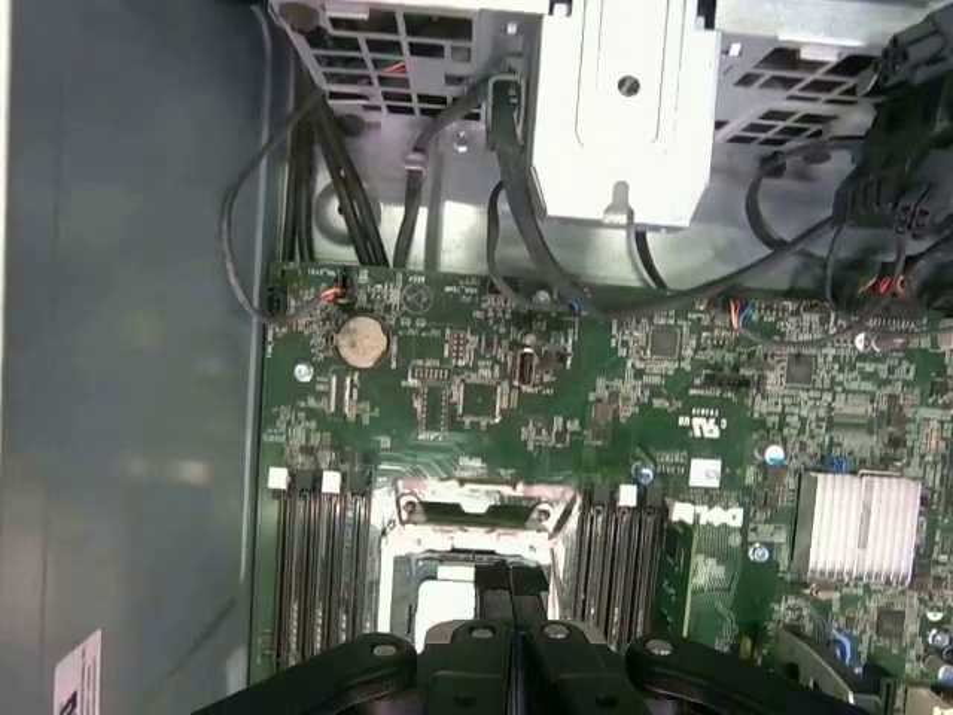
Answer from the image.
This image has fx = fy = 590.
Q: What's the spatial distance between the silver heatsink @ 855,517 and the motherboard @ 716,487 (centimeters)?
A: Roughly 5.6 centimeters in a straight line.
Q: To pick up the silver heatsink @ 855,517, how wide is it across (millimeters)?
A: Around 47 millimeters across.
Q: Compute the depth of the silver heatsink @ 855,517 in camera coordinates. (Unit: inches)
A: The silver heatsink @ 855,517 sits about 9.4 inches away.
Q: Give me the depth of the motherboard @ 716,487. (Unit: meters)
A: Approximately 0.248 meters.
